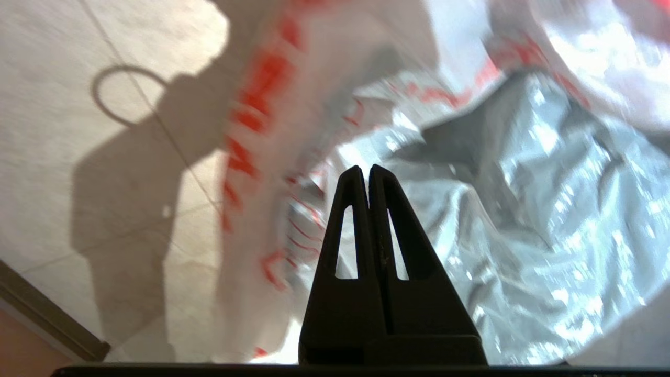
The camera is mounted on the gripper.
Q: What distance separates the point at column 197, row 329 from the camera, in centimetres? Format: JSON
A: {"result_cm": 58.1}
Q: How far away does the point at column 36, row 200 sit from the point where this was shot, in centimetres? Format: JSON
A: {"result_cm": 43.0}
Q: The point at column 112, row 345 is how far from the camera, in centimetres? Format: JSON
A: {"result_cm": 57.1}
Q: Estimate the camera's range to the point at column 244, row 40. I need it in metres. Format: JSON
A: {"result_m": 0.371}
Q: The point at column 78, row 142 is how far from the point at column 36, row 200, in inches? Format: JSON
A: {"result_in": 4.1}
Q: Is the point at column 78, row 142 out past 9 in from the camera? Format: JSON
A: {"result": true}
